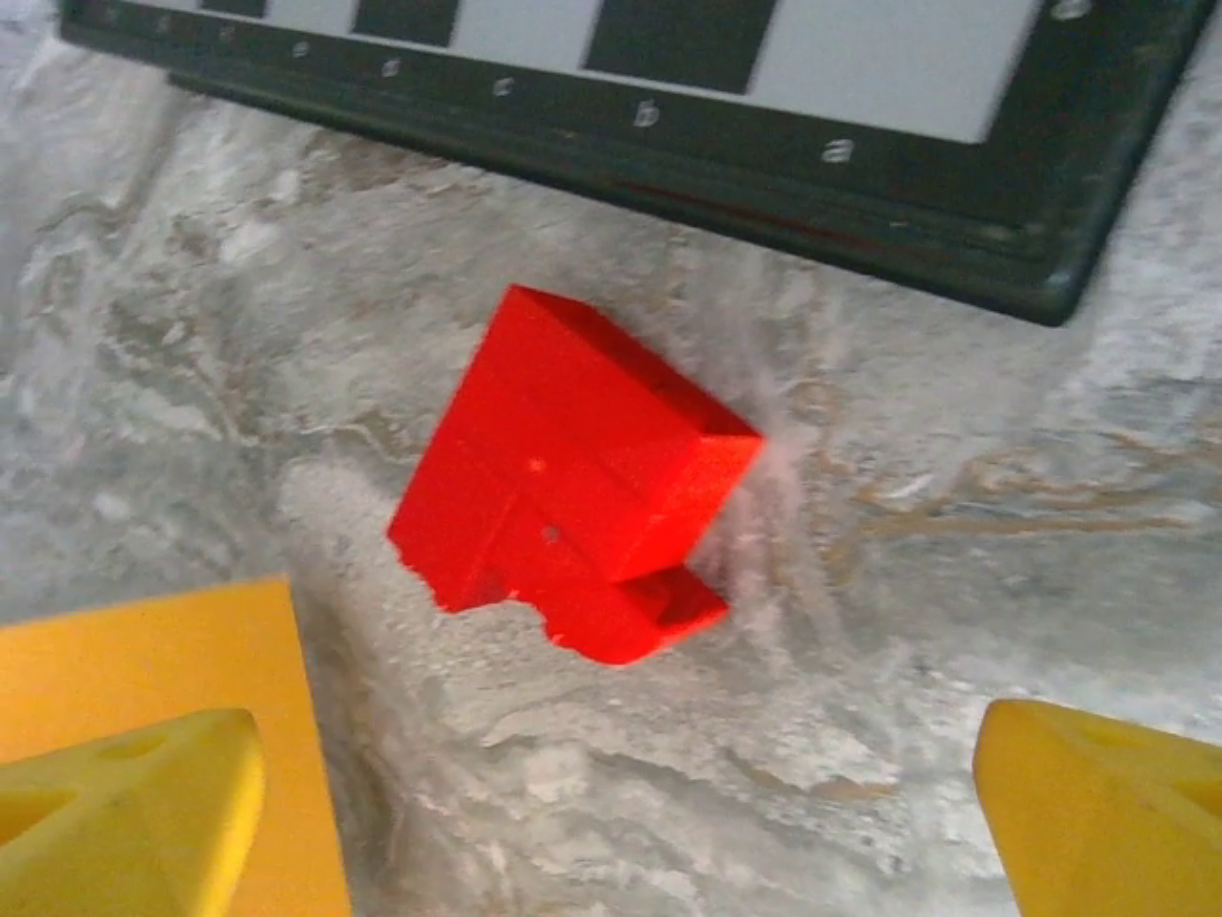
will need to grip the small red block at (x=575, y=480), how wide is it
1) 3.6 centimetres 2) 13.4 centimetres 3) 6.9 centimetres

3) 6.9 centimetres

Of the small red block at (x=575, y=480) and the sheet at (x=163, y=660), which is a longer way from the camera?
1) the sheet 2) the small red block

1) the sheet

